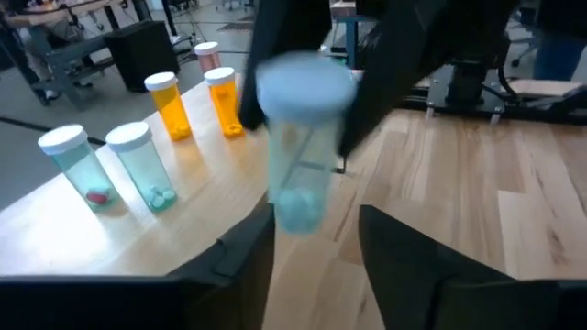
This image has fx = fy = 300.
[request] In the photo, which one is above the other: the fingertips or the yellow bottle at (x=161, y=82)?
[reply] the yellow bottle at (x=161, y=82)
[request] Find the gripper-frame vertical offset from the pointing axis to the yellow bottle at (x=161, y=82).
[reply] up: 3.7 centimetres
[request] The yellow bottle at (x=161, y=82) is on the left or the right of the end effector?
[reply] left
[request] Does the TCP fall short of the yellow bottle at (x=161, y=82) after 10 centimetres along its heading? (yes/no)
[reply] yes
